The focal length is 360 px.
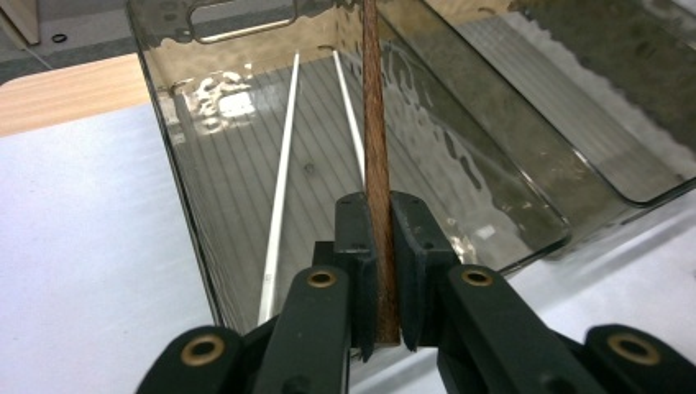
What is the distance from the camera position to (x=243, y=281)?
21.0 centimetres

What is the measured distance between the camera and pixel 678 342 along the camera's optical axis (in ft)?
0.693

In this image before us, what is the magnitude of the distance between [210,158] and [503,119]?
0.656 ft

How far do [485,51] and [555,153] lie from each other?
0.191 meters

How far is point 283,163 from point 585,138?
9.67 inches

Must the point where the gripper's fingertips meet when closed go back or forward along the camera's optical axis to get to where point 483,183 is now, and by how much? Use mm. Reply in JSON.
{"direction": "forward", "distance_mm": 90}

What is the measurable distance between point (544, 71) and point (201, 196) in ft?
1.054

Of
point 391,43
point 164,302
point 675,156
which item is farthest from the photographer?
point 675,156

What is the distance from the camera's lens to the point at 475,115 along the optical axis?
24.3 cm

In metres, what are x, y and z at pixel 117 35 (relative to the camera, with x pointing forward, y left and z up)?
(1.292, 0.843, 0.594)

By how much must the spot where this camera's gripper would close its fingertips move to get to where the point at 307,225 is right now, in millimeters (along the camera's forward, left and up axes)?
(119, 36, -11)

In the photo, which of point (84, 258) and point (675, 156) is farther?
point (675, 156)

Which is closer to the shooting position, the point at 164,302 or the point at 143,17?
the point at 164,302

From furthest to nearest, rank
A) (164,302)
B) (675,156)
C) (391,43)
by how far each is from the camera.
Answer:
(675,156) → (391,43) → (164,302)

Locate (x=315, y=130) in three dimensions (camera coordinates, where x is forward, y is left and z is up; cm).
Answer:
(27.6, 2.5, 5.2)

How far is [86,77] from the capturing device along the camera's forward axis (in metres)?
0.317

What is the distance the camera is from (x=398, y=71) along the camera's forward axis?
0.802 ft

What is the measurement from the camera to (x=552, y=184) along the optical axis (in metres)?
0.204

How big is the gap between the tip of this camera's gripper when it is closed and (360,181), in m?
0.141

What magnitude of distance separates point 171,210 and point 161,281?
4.8cm

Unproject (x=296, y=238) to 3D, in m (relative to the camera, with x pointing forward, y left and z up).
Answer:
(0.227, 0.033, -0.026)

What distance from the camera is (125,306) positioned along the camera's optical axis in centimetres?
20.1

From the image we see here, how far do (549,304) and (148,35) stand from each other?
338mm

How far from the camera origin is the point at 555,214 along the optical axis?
0.536 ft

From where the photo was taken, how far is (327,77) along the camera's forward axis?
0.308m

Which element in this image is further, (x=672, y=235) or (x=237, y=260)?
(x=672, y=235)

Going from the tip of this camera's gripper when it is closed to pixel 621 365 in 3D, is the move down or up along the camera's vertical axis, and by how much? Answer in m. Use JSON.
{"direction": "down", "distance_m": 0.017}
